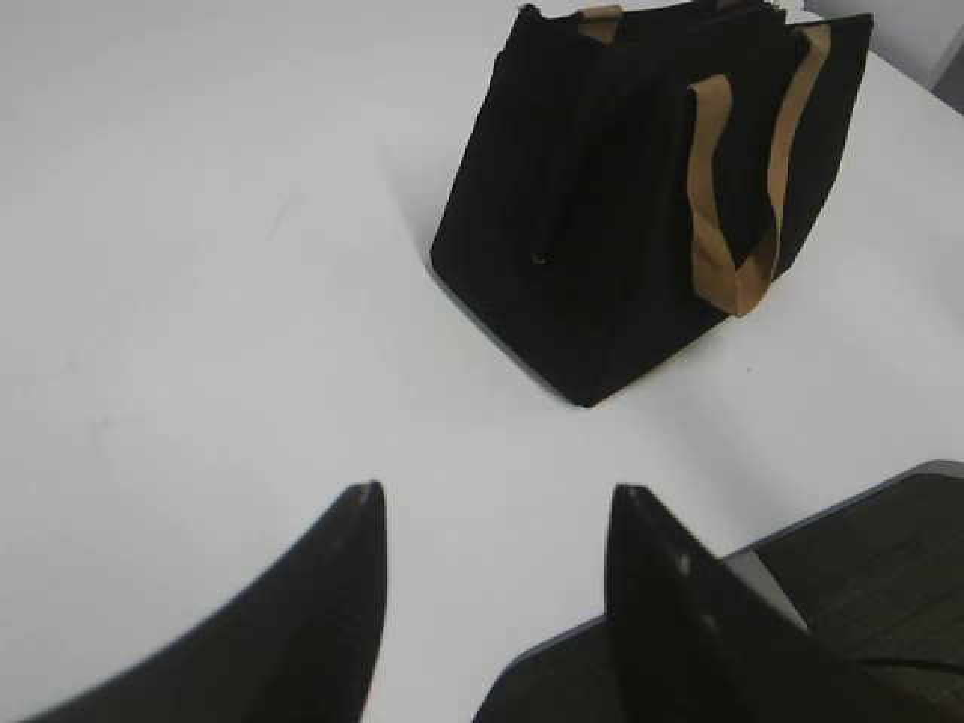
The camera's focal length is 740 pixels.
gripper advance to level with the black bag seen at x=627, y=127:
0.255 meters.
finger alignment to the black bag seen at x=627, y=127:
0.061 meters right, then 0.045 meters up.
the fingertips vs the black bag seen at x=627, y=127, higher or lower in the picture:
Lower.
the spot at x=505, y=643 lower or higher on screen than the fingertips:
Lower.
